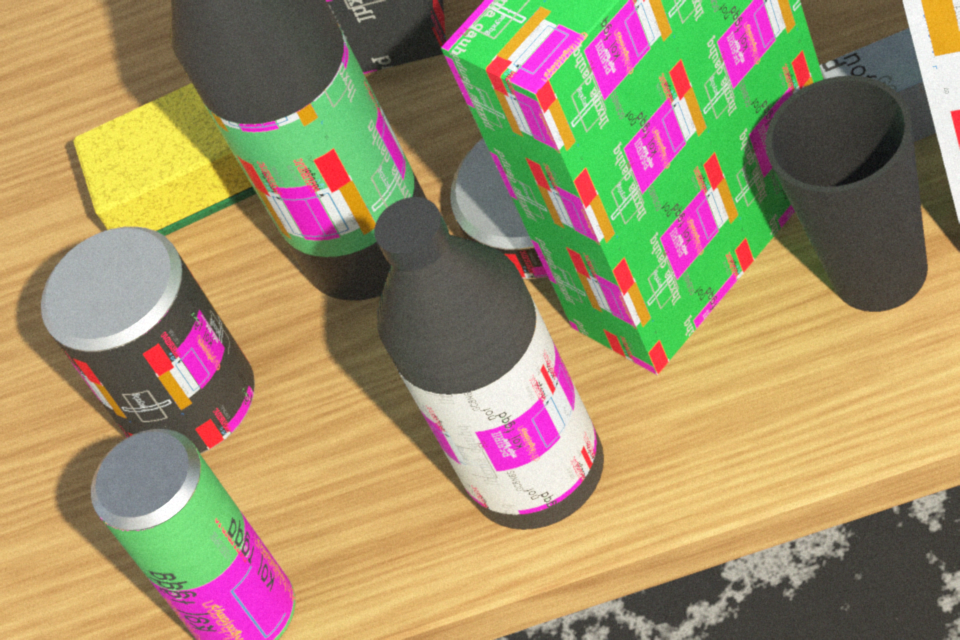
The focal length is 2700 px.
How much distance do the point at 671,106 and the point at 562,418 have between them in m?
0.15

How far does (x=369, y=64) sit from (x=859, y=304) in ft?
1.10

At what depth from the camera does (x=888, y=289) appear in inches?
50.95

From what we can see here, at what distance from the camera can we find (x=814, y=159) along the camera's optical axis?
50.61 inches

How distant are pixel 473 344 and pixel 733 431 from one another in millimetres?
174

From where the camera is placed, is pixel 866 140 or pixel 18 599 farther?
pixel 18 599

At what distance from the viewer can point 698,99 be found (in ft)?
4.10

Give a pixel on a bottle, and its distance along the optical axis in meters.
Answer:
[484, 371], 1.194 meters

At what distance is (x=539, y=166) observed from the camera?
121.7 cm

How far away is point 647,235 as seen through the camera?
126.7 cm

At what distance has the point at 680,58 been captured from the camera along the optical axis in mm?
1225

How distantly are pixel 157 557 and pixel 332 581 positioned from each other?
12.1 cm

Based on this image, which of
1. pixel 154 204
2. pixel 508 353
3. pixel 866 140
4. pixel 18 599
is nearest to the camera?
pixel 508 353

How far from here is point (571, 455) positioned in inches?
50.03

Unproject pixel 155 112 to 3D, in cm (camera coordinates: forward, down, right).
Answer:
(147.5, -11.3, -17.7)

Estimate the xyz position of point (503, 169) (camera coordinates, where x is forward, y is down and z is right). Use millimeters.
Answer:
(1251, -70, 11)

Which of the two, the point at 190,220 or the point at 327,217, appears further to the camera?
the point at 190,220

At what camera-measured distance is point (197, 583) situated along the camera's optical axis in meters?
1.24
